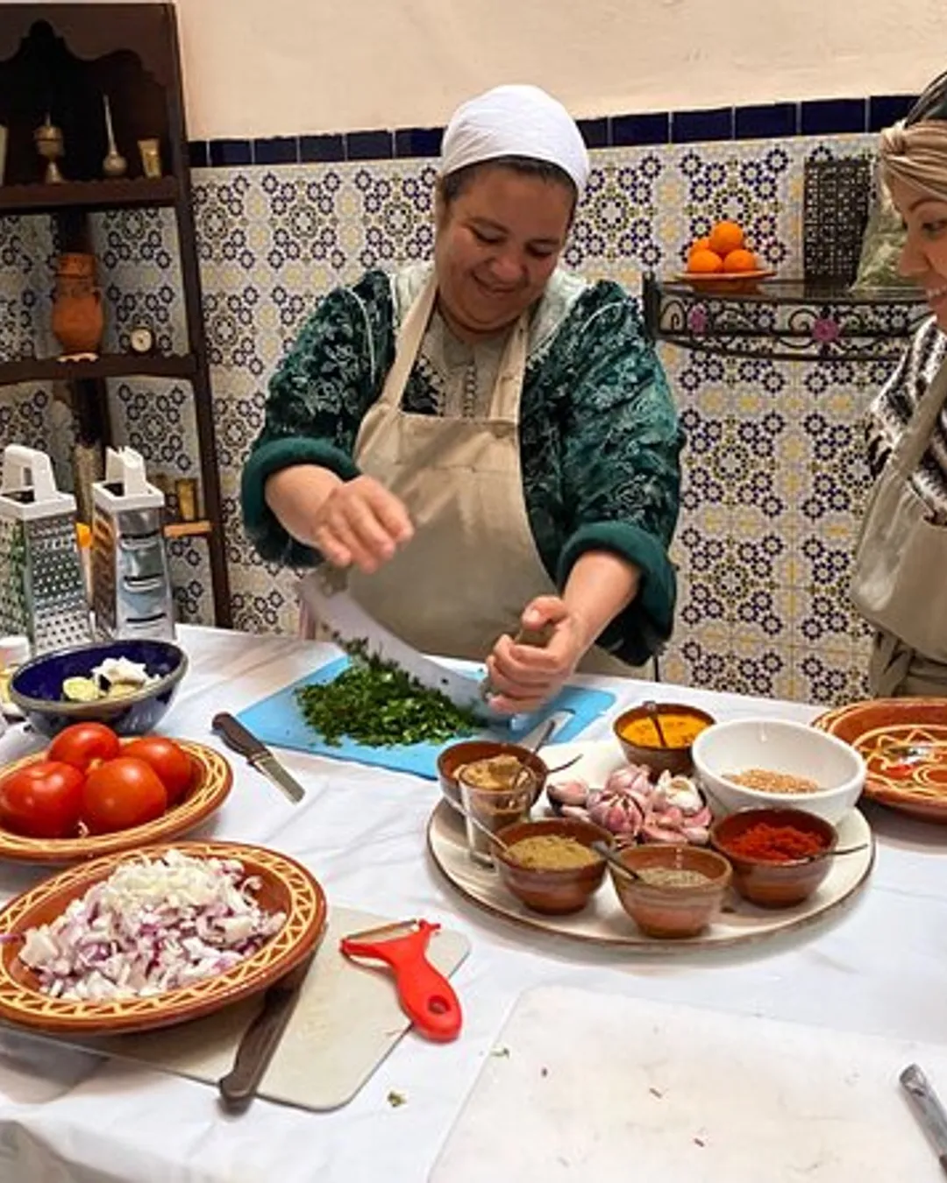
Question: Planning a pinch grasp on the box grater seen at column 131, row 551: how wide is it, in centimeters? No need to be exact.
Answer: 8

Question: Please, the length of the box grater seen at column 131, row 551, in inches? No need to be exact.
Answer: 8

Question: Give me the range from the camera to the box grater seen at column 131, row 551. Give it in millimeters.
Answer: 2318

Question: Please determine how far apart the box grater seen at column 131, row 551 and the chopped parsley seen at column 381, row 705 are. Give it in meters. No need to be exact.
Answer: 0.38

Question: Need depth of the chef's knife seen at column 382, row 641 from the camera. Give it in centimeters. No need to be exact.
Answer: 217

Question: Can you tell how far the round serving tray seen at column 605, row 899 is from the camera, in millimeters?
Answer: 1764

